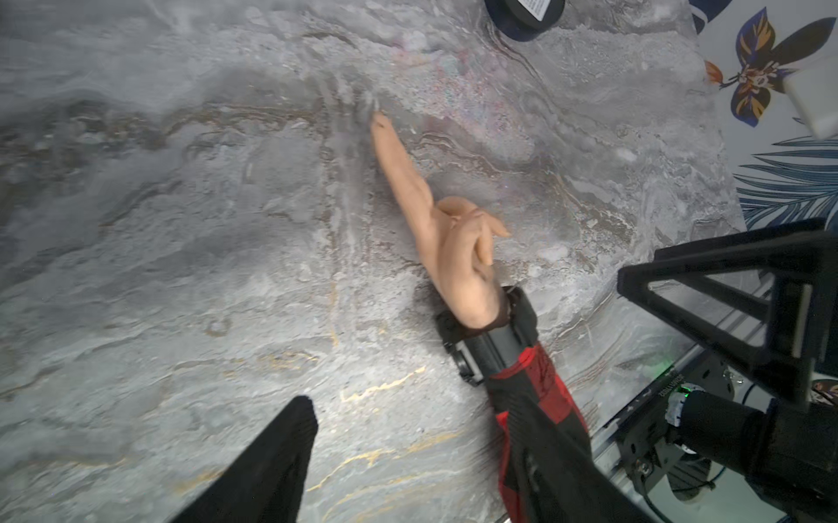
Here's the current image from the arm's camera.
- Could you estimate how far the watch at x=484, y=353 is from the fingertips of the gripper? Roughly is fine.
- 13 centimeters
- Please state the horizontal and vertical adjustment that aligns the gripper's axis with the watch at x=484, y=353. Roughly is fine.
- right by 5 centimeters, down by 7 centimeters
